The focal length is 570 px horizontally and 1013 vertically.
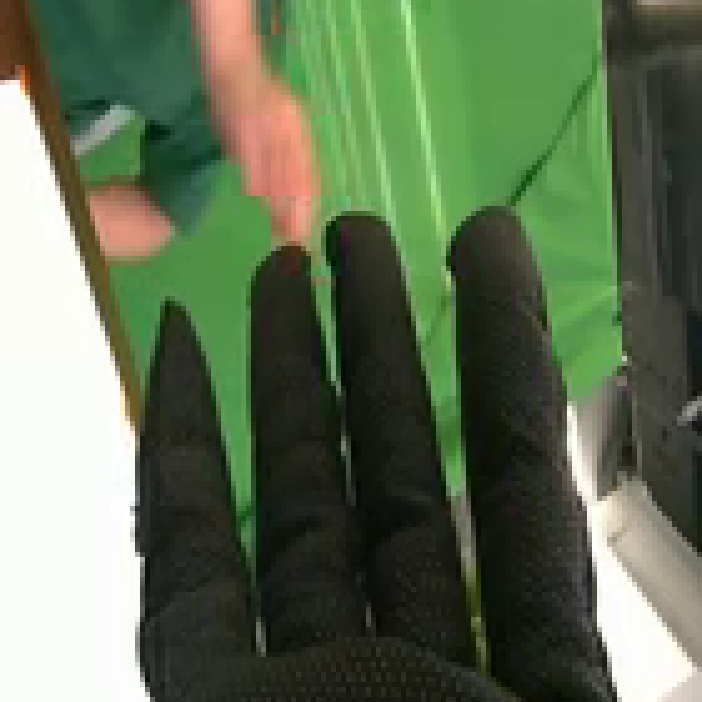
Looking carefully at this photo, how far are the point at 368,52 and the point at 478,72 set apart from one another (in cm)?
27.0

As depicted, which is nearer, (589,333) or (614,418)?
(589,333)

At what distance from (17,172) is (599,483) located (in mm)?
3595

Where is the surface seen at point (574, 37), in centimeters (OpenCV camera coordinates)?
(54.0, -42.4, 139.7)

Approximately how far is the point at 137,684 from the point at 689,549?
337.5 cm

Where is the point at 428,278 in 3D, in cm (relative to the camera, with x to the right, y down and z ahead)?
(19.8, -10.2, 145.3)

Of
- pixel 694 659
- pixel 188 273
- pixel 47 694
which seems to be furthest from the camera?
pixel 694 659

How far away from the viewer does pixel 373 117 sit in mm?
1371

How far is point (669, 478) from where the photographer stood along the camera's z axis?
2957mm

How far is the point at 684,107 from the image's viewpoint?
2.163m

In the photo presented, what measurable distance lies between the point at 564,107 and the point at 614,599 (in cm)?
210.9

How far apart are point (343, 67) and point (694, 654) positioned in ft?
8.057

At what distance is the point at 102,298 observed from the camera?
0.462 meters

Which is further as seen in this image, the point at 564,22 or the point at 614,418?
the point at 614,418

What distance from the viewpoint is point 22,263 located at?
33.9cm

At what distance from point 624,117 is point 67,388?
2576 millimetres

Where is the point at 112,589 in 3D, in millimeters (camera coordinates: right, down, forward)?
(-148, 83, 347)

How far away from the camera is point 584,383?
5.128 feet

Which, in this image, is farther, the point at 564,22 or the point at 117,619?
the point at 564,22

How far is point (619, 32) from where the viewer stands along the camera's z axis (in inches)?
94.95

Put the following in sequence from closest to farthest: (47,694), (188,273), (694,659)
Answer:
(47,694) < (188,273) < (694,659)

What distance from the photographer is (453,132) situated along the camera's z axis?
1.404 m

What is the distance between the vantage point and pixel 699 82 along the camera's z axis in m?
2.078
